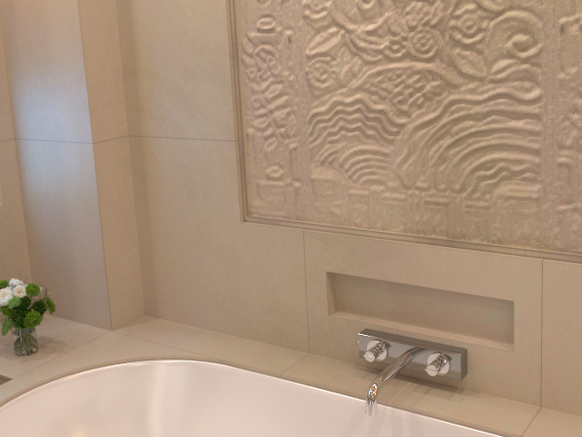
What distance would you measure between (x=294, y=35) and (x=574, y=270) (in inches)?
35.6

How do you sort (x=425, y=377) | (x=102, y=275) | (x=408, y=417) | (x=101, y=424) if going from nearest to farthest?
1. (x=408, y=417)
2. (x=425, y=377)
3. (x=101, y=424)
4. (x=102, y=275)

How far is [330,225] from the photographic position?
2.15 m

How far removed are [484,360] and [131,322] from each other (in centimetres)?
114

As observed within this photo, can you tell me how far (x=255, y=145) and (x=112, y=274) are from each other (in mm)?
641

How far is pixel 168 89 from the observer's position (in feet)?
7.60

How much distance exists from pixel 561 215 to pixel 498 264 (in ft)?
0.60

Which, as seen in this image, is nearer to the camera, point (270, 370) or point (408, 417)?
point (408, 417)

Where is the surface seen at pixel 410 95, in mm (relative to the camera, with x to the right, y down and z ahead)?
(293, -302, 1932)

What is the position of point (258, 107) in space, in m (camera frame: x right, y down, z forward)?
(-0.09, -0.31, 2.19)

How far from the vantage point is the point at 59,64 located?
2332 millimetres

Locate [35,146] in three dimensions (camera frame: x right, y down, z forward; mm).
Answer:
(-819, -229, 2483)

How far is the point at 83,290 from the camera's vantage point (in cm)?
252

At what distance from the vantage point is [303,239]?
2179 mm

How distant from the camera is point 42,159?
248 centimetres

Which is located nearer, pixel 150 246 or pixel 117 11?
pixel 117 11

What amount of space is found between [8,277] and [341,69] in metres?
1.33

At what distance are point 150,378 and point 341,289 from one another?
61 cm

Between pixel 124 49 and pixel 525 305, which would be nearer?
pixel 525 305

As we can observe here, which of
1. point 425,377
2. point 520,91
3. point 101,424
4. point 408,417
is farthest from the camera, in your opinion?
point 101,424

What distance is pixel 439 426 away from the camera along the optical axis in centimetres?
190

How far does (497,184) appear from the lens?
6.14 feet

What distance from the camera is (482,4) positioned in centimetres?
178
